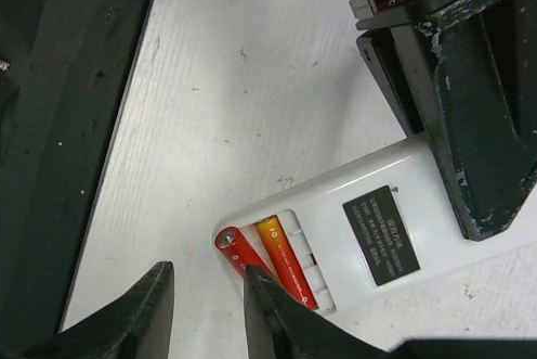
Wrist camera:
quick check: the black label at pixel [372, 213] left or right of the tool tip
right
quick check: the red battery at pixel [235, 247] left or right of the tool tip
right
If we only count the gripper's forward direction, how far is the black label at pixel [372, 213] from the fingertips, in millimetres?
18 mm
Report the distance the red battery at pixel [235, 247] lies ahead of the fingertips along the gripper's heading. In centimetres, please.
1.2 cm
